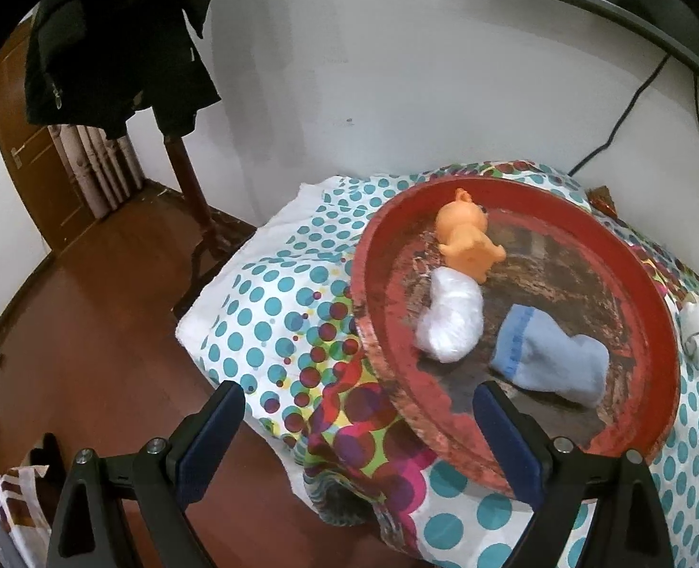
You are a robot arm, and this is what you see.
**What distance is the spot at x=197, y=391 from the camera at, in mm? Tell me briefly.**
The spot at x=197, y=391 is at a depth of 794 millimetres.

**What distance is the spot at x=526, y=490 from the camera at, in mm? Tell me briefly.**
The spot at x=526, y=490 is at a depth of 55 millimetres.

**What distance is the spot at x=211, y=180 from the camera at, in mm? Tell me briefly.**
The spot at x=211, y=180 is at a depth of 1127 millimetres.

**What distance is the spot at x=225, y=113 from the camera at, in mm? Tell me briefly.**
The spot at x=225, y=113 is at a depth of 776 millimetres.

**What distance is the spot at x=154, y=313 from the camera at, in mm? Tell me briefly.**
The spot at x=154, y=313 is at a depth of 1008 millimetres.

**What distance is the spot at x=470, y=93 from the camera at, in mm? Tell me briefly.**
The spot at x=470, y=93 is at a depth of 378 millimetres.

